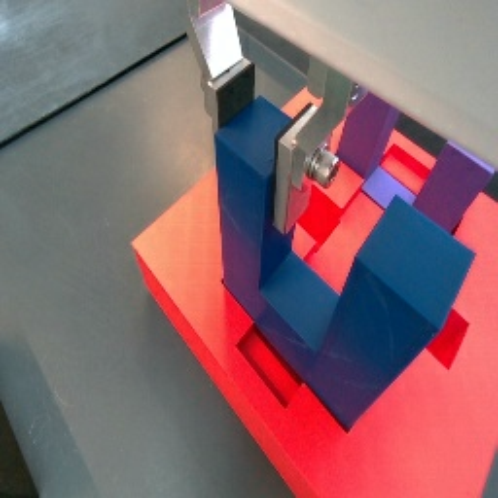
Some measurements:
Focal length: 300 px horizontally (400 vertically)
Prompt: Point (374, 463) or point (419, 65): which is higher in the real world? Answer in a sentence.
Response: It's point (419, 65).

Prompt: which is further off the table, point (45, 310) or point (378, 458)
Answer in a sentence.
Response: It's point (378, 458).

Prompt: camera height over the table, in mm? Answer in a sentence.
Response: It's 235 millimetres up.

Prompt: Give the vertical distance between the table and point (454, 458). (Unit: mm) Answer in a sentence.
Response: Its height is 54 millimetres.

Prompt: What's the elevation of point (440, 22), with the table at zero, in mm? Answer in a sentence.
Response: Its height is 206 millimetres.

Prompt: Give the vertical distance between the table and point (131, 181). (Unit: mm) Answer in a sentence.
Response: It's 0 millimetres up.

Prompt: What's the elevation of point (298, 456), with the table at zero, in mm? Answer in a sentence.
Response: It's 53 millimetres up.

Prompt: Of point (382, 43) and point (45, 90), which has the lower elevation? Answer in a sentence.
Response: Point (45, 90) is lower.

